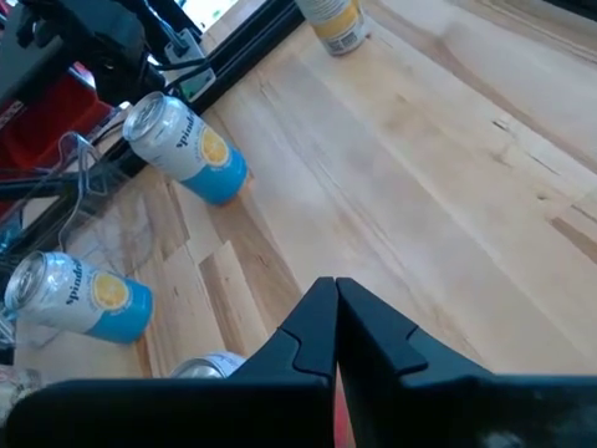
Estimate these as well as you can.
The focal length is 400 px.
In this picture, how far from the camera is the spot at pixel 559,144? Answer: Roughly 28.6 centimeters.
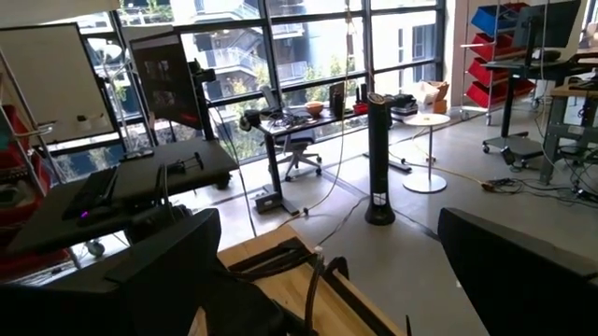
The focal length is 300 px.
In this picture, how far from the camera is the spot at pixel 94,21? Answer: Roughly 295.7 centimeters.
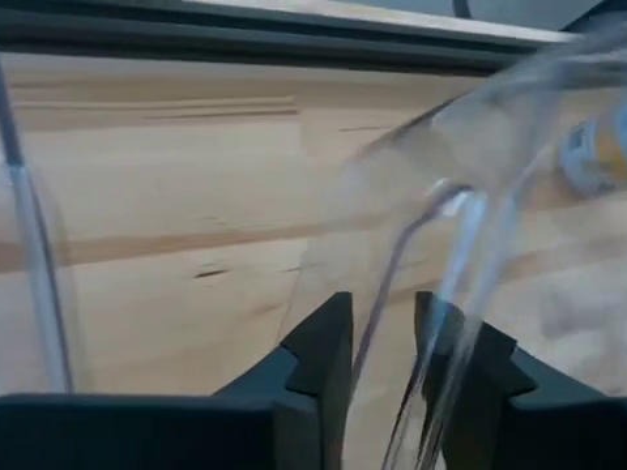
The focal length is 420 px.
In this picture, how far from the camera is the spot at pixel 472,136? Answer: Roughly 27.1 centimeters.
